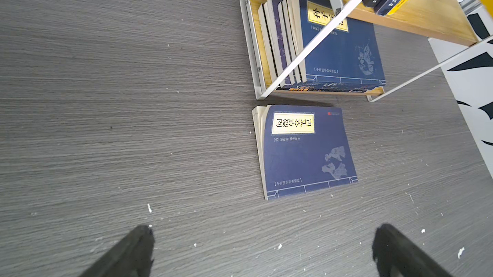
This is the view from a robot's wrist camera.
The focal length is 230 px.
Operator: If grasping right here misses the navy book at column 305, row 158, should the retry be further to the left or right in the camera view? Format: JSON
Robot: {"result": "right"}
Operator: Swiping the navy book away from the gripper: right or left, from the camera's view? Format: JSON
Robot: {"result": "right"}
